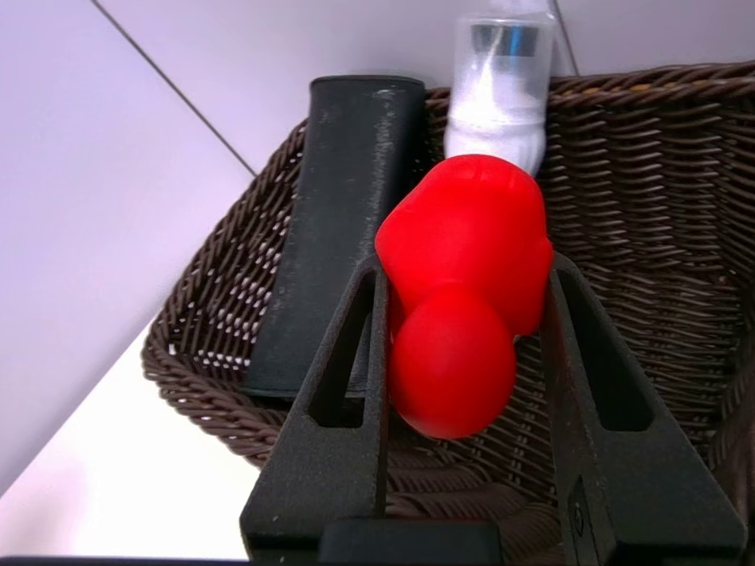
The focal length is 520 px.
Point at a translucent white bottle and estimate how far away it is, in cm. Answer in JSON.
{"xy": [498, 87], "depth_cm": 20.5}
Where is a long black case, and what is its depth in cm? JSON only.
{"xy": [347, 199], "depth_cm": 24.9}
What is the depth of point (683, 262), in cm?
24.6
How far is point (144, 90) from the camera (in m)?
0.463
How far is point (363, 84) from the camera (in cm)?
26.7
